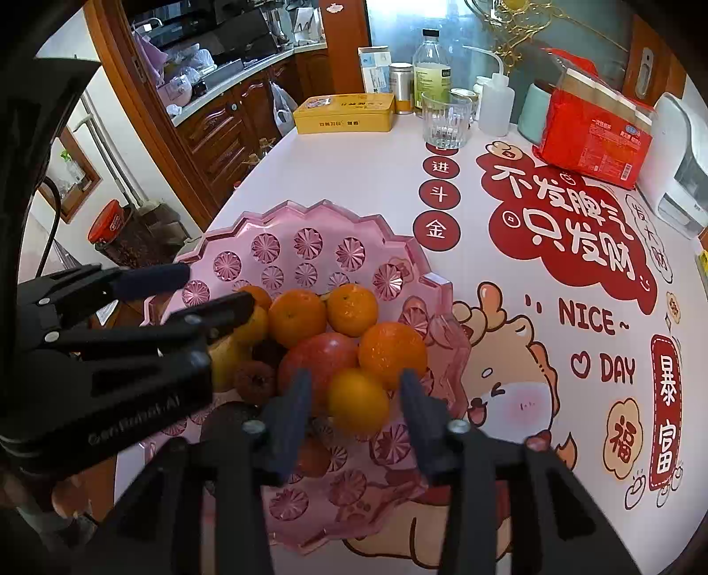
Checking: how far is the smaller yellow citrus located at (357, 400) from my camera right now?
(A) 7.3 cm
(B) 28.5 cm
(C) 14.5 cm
C
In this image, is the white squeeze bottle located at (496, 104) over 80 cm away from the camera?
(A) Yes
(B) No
B
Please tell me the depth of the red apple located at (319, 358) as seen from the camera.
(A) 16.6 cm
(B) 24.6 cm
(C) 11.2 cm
A
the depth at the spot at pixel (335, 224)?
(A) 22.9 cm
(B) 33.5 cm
A
